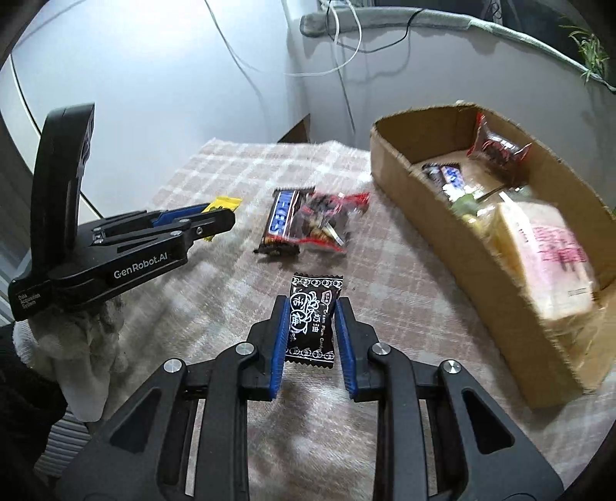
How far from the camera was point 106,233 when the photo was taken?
0.129 meters

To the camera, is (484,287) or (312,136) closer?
(484,287)

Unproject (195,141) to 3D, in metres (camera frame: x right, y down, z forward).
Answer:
(-0.213, -0.190, 0.378)

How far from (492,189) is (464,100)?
416mm

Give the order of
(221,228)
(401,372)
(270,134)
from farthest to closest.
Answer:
1. (270,134)
2. (221,228)
3. (401,372)

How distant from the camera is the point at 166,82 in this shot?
0.897ft

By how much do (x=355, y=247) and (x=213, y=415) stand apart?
0.159 m

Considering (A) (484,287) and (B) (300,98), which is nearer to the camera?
(A) (484,287)

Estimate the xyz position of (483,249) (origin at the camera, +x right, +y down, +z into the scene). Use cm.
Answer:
(8.8, 0.3, 9.7)

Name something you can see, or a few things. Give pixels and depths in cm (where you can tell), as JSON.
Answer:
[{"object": "black plum candy packet", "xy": [314, 320], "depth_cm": 12.0}, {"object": "red snack bag", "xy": [497, 148], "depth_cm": 16.8}, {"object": "open cardboard box", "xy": [443, 247], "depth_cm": 14.7}, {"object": "pale packet", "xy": [539, 254]}]

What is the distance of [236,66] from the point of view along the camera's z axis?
38.2cm

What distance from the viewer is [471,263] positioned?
0.117 meters

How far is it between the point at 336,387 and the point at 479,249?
0.115 metres

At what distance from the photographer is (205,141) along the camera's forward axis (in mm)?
397

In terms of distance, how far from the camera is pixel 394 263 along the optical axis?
171 mm

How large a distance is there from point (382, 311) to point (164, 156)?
0.399 meters

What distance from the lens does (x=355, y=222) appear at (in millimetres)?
202

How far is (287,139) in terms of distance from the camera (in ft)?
2.355
